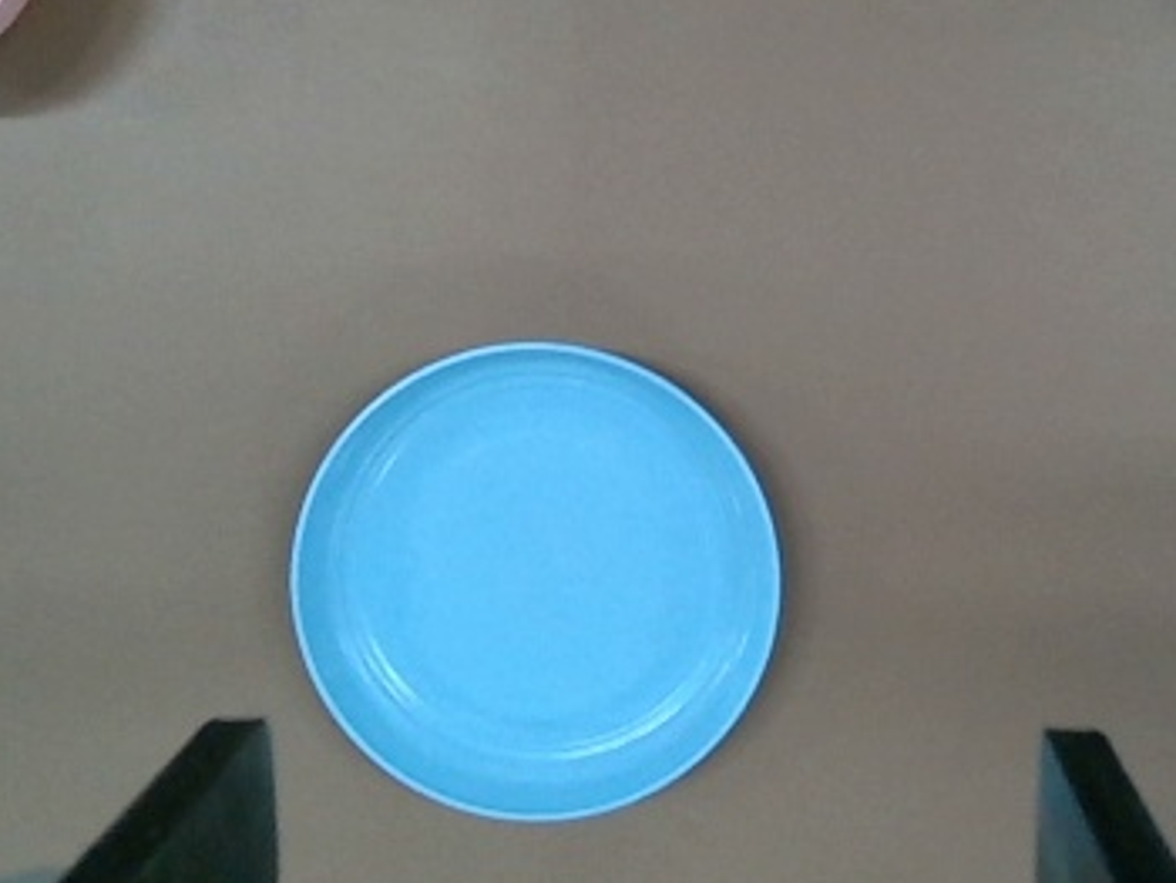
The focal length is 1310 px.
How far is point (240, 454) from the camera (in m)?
0.55
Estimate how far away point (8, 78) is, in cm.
53.5
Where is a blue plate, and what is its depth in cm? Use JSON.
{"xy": [532, 565], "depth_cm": 54.6}
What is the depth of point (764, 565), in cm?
53.3
